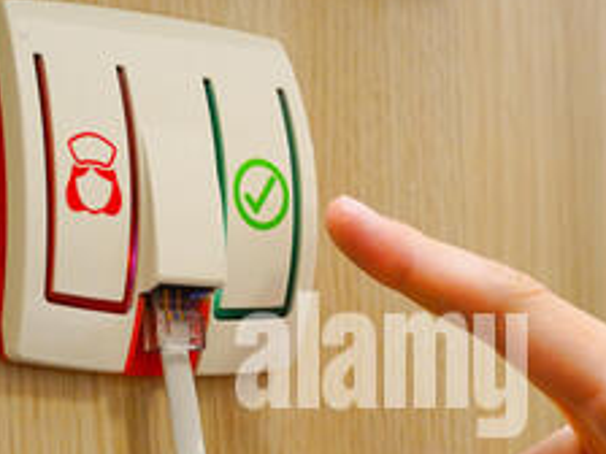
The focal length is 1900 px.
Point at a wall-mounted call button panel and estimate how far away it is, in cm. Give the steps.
Pixel: (139, 179)
Opposite edges: (101, 9), (201, 371)
Span in the image = √((201 - 101)² + (371 - 9)²) = 376 px
Physical span ≈ 8.8 cm
Distance from the camera = focal length × physical span / span in the image = 1900 × 8.8 / 376 = 44.5 cm
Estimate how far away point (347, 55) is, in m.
0.502
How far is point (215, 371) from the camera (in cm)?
46.6
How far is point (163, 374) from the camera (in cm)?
45.2
